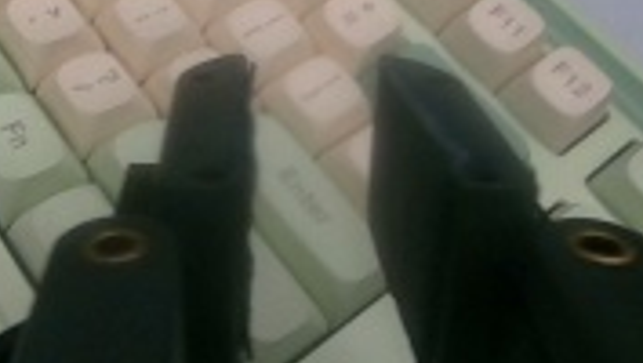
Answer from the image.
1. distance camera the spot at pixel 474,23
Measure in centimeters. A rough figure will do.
17 centimeters
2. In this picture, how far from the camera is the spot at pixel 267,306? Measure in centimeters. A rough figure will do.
13 centimeters
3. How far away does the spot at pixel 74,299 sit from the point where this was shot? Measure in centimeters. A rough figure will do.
7 centimeters
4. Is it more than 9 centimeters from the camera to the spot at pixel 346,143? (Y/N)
Y
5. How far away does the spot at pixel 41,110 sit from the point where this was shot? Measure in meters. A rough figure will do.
0.15 meters
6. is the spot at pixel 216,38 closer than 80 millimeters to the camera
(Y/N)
N
